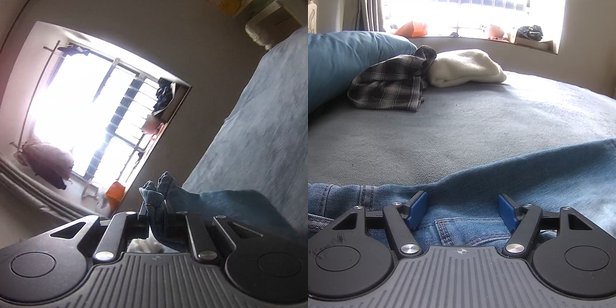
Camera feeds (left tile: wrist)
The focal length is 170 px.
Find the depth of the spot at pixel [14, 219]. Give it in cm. 126 cm
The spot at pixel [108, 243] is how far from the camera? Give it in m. 0.06 m
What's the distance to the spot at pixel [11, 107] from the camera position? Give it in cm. 158 cm
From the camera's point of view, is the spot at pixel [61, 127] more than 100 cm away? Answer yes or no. yes
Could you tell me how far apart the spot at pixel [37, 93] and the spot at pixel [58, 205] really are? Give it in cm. 151 cm
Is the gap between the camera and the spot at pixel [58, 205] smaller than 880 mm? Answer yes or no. no
